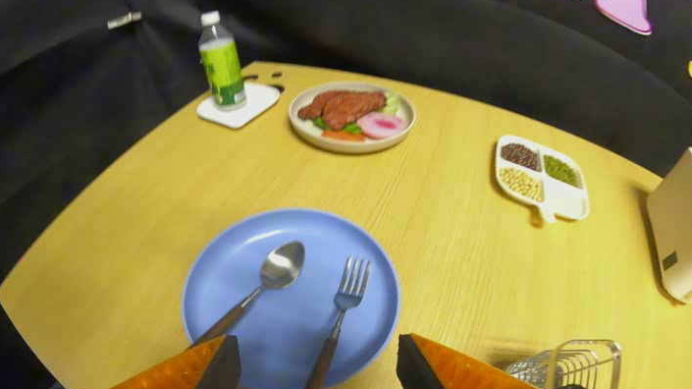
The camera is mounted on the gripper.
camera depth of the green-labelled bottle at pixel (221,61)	466 millimeters
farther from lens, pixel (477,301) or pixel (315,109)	pixel (315,109)
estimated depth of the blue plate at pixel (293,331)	252 millimeters
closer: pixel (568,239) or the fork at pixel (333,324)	the fork at pixel (333,324)
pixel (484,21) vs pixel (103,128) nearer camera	pixel (484,21)
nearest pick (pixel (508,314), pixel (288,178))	pixel (508,314)
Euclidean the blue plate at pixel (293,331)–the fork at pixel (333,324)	35 millimeters
